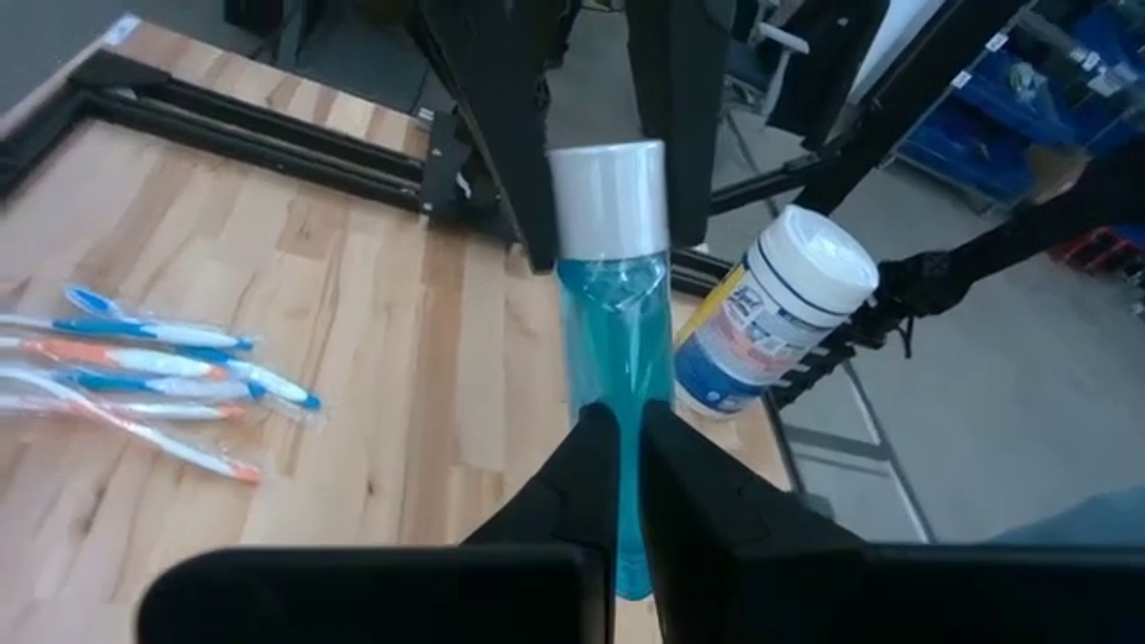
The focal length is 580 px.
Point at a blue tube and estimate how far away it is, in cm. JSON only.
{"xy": [614, 288], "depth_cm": 10.5}
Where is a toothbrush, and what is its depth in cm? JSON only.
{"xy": [129, 358], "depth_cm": 38.9}
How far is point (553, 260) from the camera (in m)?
0.109
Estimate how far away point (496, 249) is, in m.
0.654
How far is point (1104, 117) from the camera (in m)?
4.378
